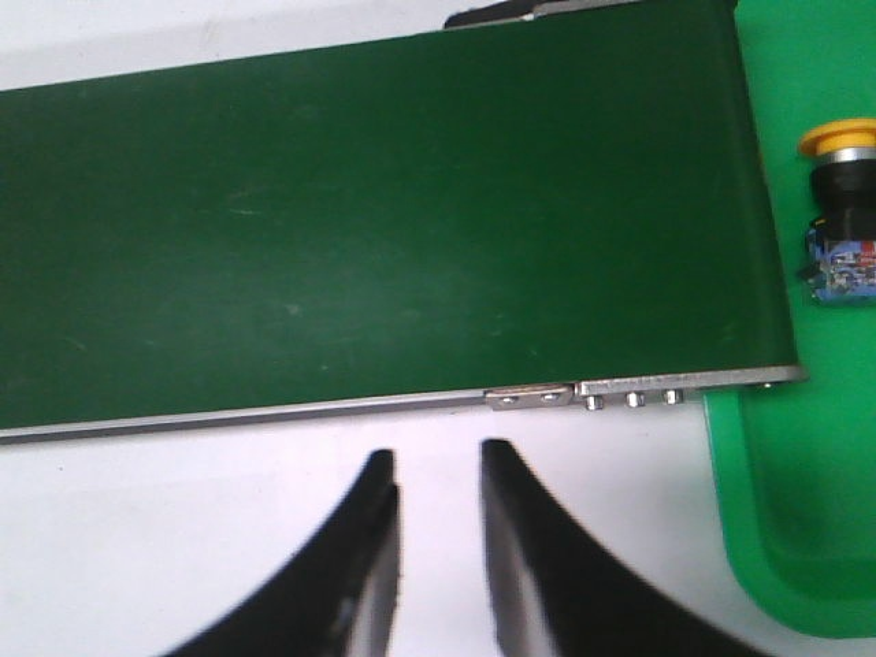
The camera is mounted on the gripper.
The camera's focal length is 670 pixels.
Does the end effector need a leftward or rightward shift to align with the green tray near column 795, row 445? The green tray near column 795, row 445? right.
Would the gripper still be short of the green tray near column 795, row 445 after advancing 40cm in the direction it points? nope
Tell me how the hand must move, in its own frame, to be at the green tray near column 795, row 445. It's 15.3cm right, 8.7cm down and 15.9cm forward in the gripper's frame.
